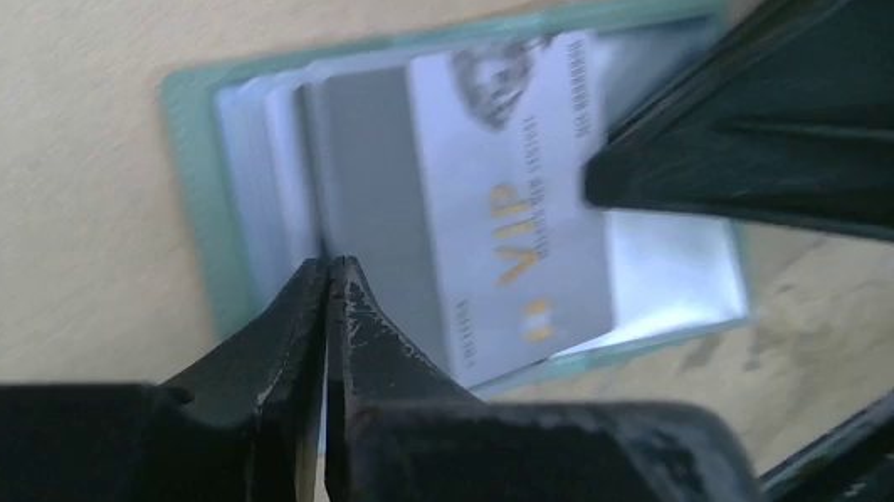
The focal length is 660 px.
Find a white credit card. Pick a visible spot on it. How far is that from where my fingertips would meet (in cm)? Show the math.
Where the fingertips would meet: pixel (328, 273), depth ≈ 14.8 cm
White credit card: pixel (508, 115), depth ≈ 16.9 cm
Forward = object depth - fingertip depth = 16.9 - 14.8 = 2.1 cm
Right of the fingertips ≈ 4.5 cm
Down from the fingertips ≈ -3.7 cm
Distance = sqrt(forward^2 + right^2 + down^2) = sqrt(2.1^2 + 4.5^2 + (-3.7)^2) = 6.2 cm
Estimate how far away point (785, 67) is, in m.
0.152
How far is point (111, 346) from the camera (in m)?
0.155
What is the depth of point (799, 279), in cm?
22.0
